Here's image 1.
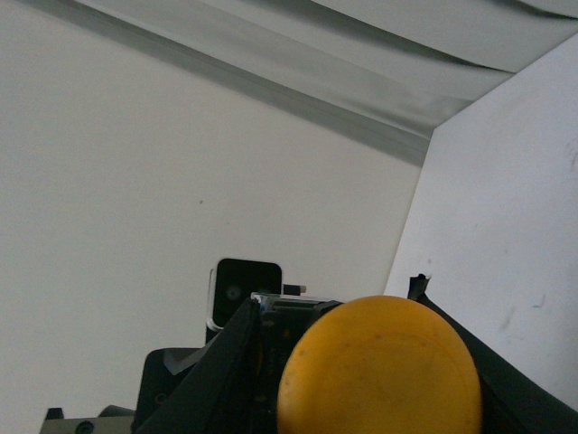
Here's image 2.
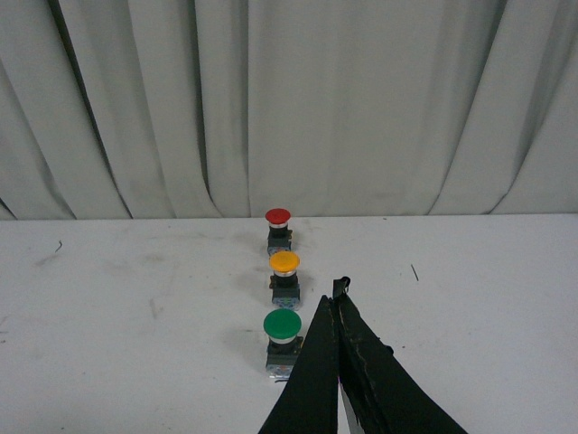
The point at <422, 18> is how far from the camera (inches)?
19 inches

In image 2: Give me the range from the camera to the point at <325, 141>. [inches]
23 inches

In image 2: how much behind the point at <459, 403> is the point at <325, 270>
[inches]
7 inches

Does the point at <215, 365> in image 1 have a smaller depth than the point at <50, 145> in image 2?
yes

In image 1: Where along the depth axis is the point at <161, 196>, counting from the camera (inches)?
28 inches

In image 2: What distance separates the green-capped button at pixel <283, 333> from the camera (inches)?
14 inches

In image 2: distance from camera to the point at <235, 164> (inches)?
24 inches

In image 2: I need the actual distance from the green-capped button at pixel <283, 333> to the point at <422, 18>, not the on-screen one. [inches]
17 inches

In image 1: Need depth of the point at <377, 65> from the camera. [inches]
23 inches

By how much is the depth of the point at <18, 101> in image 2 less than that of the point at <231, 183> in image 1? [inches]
7 inches

